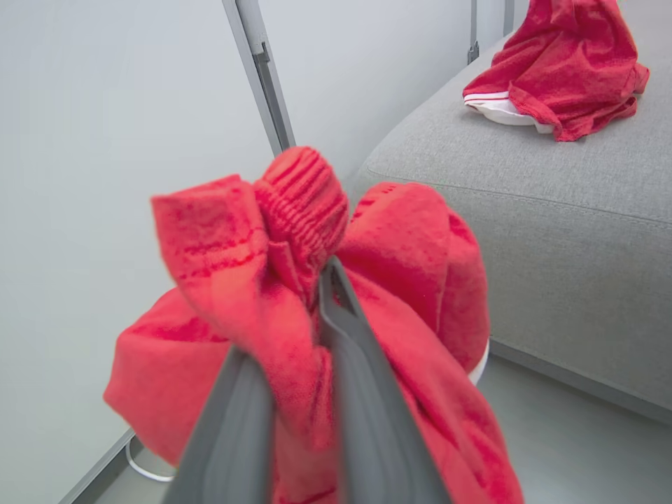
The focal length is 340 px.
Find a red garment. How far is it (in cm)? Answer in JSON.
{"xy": [570, 74], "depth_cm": 35.8}
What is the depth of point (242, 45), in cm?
56.8
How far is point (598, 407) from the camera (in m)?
0.466
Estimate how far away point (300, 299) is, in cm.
8.3
